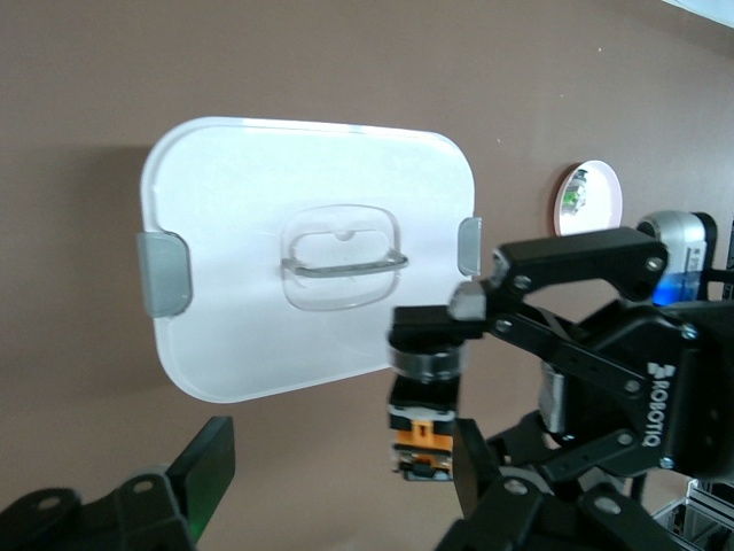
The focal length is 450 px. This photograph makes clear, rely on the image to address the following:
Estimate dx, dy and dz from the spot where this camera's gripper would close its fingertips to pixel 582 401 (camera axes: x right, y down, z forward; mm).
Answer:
(99, -12, 21)

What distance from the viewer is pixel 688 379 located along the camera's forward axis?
7.12 inches

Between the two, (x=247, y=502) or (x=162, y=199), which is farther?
(x=247, y=502)

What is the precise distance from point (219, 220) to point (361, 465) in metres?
0.447

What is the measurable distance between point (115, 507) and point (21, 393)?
0.429 m

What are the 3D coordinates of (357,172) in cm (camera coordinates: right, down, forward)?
(-1.2, -9.8, 40.6)

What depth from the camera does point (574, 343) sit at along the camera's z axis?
0.173m

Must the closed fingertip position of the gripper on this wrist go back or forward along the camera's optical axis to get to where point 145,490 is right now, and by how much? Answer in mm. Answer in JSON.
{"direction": "back", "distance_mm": 58}

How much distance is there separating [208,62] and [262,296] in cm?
27.2

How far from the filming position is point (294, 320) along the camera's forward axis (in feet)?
1.300

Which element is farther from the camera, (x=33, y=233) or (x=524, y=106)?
(x=524, y=106)

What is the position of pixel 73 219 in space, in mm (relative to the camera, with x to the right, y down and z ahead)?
(-288, -59, 428)

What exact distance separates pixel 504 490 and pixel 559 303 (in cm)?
78.2

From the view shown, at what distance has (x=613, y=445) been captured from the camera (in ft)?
0.610

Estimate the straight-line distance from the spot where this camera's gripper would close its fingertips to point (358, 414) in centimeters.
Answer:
48.3

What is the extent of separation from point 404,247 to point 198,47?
0.299 meters

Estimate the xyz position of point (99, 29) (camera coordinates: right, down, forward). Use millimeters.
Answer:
(-256, -237, 416)

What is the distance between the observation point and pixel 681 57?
90.6 centimetres

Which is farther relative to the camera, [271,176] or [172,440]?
[172,440]

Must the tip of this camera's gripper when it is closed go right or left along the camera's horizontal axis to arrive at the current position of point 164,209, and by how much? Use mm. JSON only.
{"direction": "left", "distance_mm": 143}

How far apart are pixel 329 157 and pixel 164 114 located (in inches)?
7.77

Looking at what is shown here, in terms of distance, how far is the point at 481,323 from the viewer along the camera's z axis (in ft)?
0.562

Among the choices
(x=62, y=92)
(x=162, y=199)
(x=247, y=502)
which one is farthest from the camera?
(x=247, y=502)

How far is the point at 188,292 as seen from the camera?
34.4 centimetres

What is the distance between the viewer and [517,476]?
0.114 m

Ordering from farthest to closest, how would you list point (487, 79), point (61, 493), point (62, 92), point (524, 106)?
point (524, 106), point (487, 79), point (62, 92), point (61, 493)

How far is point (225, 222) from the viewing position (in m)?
0.353
